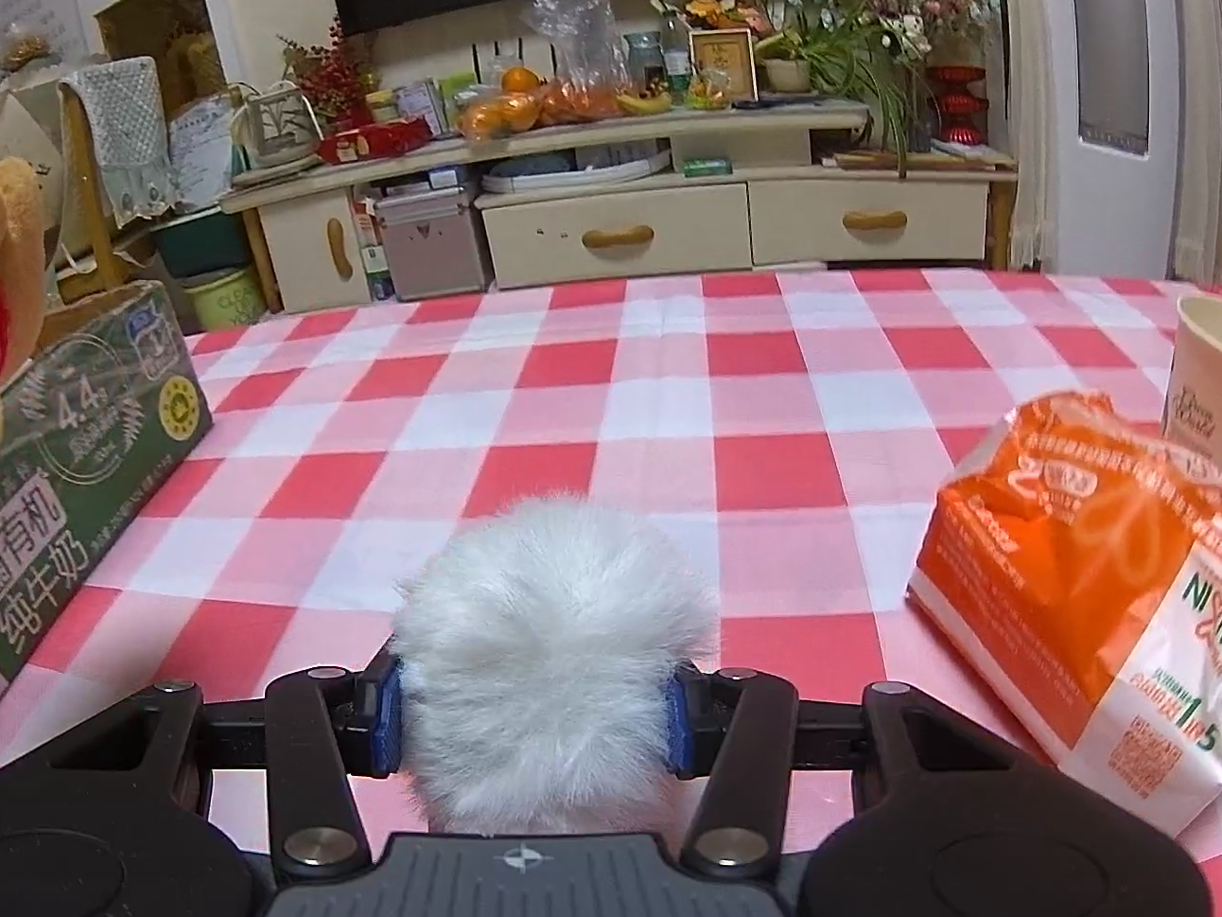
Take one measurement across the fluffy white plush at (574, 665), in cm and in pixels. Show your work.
Physical size ~ 4.8 cm
Edges: (403, 665), (681, 665)
Apparent size = 681 - 403 = 278 px
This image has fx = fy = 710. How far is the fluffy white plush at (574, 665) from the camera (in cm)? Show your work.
Distance from the camera = focal length * physical size / apparent size = 710 * 4.8 / 278 = 12.3 cm
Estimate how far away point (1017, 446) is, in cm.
17.4
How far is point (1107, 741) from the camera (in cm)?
11.8
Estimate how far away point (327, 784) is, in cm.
6.8
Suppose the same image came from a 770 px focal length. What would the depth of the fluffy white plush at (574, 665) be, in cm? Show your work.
Distance from the camera = focal length * physical size / apparent size = 770 * 4.8 / 278 = 13.3 cm
